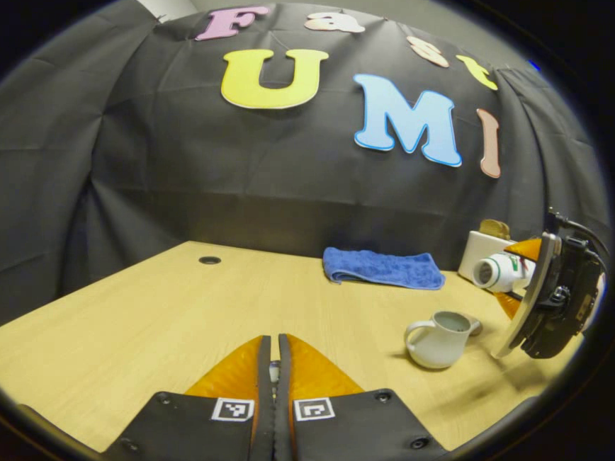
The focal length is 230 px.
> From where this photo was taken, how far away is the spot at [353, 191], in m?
approximately 0.640 metres
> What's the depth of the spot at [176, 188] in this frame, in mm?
approximately 594 millimetres
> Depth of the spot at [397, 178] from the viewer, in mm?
approximately 632 millimetres
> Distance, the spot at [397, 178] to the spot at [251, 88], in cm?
approximately 54.3 centimetres
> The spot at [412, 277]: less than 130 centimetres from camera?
yes
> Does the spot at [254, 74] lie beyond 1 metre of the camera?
no
